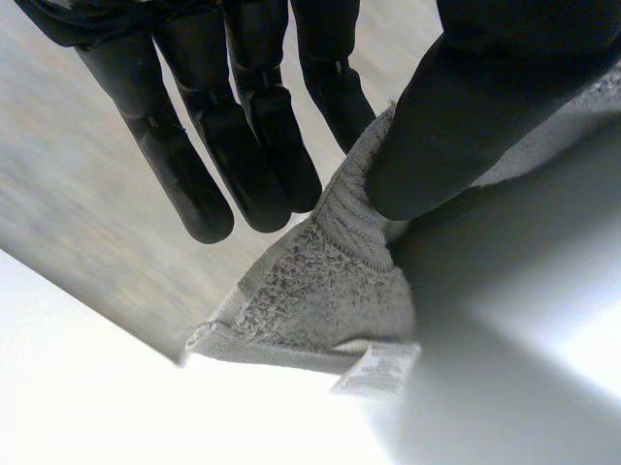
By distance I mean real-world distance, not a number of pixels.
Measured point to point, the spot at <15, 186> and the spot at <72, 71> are 19.0 centimetres apart.
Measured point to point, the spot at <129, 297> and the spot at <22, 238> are 17.7 centimetres apart.
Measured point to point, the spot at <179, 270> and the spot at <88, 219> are 15.9 centimetres apart.
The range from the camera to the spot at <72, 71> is 54.8 centimetres.
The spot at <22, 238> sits 57.2 centimetres from the camera.
